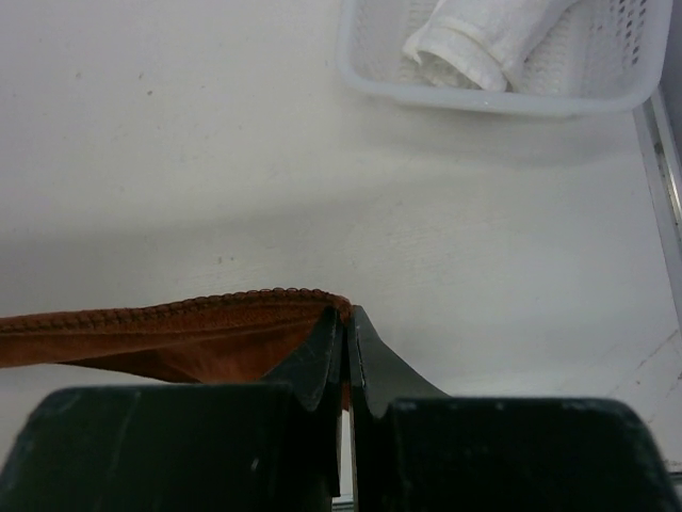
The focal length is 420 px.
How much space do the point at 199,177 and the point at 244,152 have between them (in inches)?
2.45

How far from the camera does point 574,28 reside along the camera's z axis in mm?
434

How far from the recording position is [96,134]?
524 mm

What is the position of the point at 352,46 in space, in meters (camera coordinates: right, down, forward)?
(0.002, -0.194, 0.374)

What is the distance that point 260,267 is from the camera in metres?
0.47

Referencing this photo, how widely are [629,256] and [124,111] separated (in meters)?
0.60

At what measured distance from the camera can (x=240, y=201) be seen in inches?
19.10

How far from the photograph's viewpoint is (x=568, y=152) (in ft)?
1.41

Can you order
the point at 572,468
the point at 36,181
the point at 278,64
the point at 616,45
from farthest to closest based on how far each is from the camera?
1. the point at 36,181
2. the point at 278,64
3. the point at 616,45
4. the point at 572,468

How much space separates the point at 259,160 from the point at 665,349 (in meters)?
0.47

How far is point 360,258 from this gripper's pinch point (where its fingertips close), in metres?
0.31

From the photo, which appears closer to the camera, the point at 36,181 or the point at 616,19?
the point at 616,19

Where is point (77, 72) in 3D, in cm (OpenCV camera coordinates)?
(-35.3, -24.7, 53.7)

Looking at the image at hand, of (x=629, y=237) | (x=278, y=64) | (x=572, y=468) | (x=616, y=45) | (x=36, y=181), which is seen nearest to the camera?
(x=572, y=468)

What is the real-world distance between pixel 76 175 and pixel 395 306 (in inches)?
17.01

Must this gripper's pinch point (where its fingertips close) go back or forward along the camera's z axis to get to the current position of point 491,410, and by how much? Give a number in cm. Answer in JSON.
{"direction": "back", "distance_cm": 11.7}

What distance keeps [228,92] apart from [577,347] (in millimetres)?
478

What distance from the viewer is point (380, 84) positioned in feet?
1.19

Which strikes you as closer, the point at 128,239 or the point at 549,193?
the point at 549,193

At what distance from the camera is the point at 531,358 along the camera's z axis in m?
0.42

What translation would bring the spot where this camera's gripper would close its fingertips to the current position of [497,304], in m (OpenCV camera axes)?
(0.153, 0.025, 0.281)

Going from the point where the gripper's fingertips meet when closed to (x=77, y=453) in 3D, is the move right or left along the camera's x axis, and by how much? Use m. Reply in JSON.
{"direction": "left", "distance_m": 0.019}

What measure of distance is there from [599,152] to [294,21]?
37.0cm

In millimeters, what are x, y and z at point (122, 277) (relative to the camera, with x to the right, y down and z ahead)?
(-275, 18, 502)

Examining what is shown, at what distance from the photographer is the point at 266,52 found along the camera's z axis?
494mm

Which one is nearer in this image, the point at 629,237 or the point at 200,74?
the point at 629,237

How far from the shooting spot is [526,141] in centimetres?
43.8
